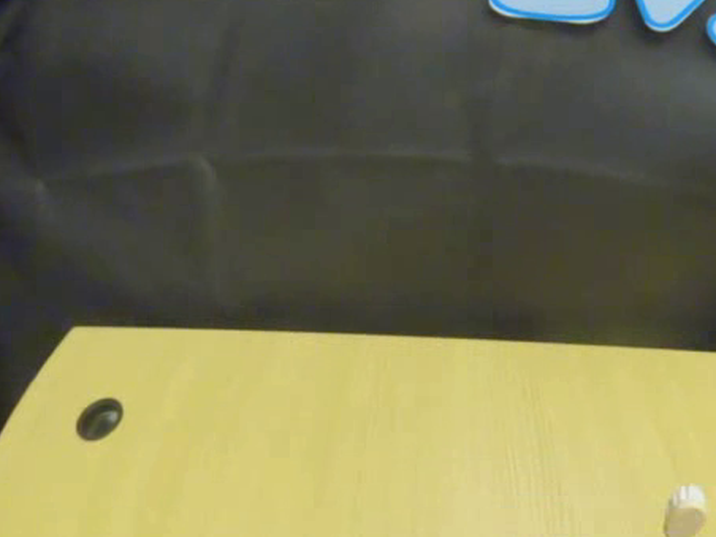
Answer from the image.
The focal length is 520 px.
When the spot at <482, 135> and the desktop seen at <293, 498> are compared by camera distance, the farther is the spot at <482, 135>.
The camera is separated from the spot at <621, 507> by 330 mm.
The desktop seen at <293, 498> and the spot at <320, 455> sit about 54 mm from each other.
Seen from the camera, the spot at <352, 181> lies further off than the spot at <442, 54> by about 96 mm.
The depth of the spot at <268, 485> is 396 mm.
